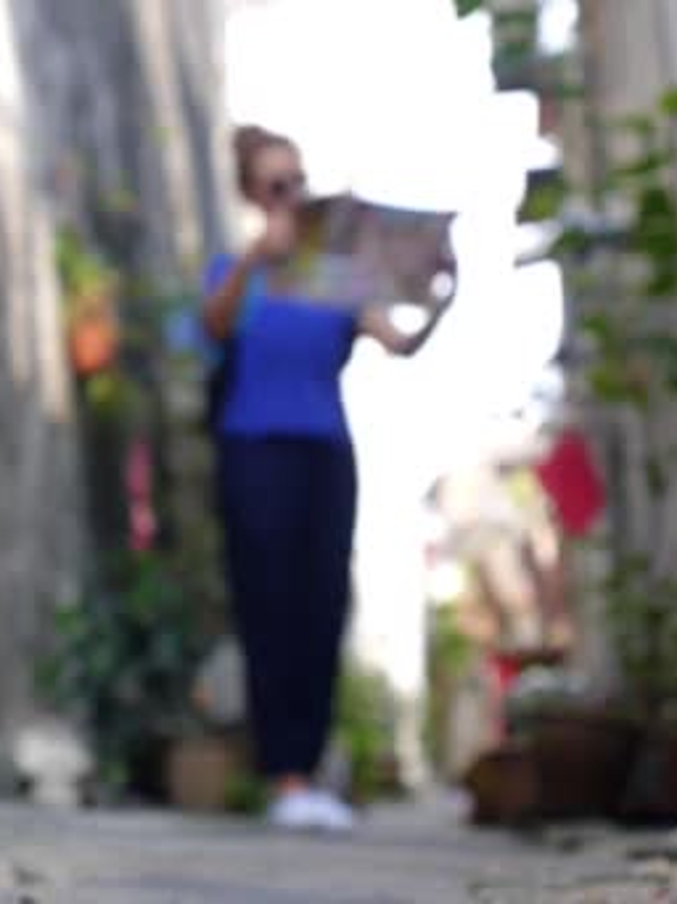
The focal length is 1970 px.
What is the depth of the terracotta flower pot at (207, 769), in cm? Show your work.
Opposite edges: (203, 735), (203, 811)
True span ≈ 24.0 cm
Span in the image = 811 - 735 = 76 px
Depth = focal length · true span / span in the image = 1970 · 24.0 / 76 = 622.1 cm
